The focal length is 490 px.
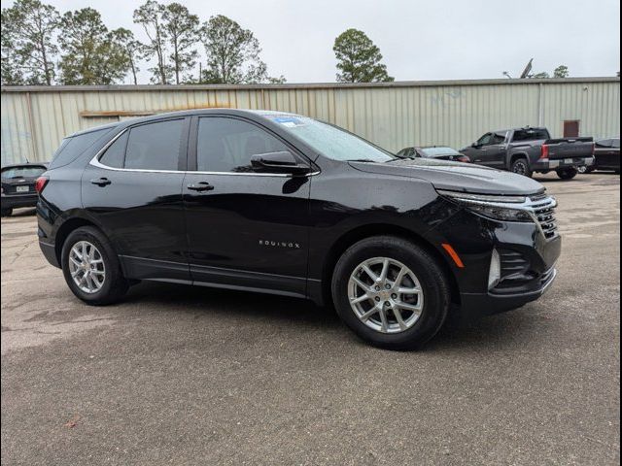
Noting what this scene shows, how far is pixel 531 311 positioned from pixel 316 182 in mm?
2098

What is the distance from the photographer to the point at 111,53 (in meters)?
46.7

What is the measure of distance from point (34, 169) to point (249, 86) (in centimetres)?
834

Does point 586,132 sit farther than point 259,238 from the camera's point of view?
Yes

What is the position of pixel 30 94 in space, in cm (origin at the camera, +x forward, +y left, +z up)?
(1698, 980, 484)

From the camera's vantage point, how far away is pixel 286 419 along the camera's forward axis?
2.50 m

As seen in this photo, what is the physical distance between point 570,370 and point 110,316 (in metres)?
3.57

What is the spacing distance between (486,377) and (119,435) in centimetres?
204

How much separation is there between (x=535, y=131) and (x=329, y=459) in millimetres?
16927

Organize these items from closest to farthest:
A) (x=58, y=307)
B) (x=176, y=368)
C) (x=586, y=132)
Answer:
(x=176, y=368) < (x=58, y=307) < (x=586, y=132)

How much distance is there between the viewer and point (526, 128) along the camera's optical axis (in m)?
16.7

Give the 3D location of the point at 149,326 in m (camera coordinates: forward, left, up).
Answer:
(3.93, 1.31, -0.76)

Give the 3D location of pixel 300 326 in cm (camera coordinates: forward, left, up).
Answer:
(383, 8, -74)

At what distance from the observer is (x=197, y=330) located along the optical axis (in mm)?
3799

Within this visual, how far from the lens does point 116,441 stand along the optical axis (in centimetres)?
235

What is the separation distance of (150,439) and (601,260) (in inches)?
209

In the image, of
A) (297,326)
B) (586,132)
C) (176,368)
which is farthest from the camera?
(586,132)

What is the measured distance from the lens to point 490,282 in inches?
120

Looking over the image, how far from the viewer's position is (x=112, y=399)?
2752 mm

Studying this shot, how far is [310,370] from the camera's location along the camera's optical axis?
3045 mm

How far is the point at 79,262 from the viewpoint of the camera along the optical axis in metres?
4.55

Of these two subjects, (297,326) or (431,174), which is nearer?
(431,174)

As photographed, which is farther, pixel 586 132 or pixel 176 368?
pixel 586 132
